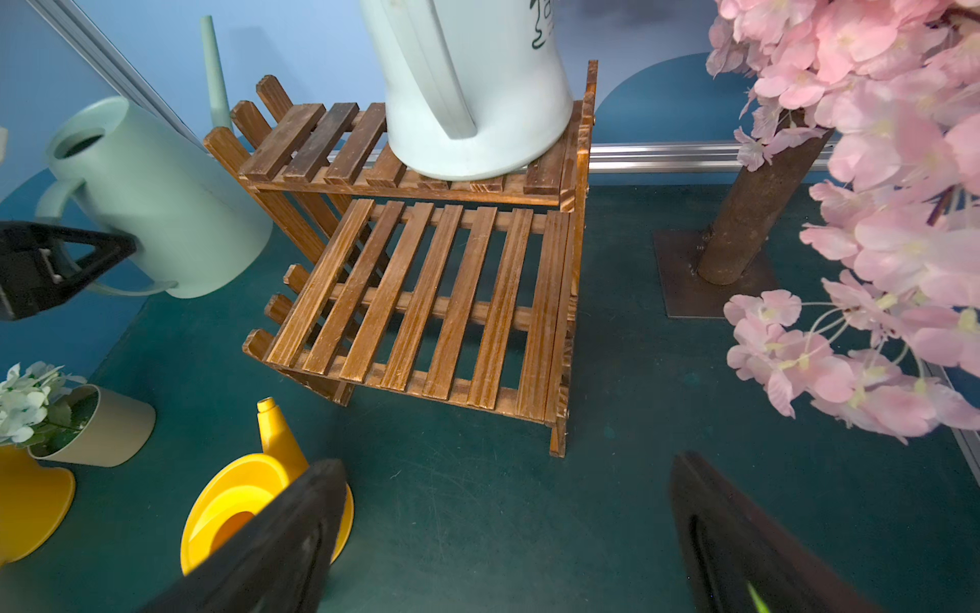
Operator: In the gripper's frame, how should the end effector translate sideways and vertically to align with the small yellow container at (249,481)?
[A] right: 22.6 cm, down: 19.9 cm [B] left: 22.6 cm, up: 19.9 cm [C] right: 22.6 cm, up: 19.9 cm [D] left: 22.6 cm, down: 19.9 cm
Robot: [D]
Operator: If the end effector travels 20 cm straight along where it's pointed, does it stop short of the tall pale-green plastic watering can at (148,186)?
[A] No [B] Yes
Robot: [B]
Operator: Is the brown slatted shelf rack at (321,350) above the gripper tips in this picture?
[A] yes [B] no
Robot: [A]
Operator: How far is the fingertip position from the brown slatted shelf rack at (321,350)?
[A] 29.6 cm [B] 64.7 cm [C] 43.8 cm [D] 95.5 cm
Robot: [A]
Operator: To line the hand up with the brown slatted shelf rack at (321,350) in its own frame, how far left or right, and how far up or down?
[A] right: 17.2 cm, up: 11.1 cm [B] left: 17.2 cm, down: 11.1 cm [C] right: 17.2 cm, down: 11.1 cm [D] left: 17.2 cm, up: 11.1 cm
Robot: [B]
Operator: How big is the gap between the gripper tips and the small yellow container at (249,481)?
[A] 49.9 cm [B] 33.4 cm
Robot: [B]
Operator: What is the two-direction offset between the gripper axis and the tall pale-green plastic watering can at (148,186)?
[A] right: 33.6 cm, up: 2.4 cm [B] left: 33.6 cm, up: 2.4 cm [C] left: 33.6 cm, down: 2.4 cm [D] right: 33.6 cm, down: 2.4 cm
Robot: [B]
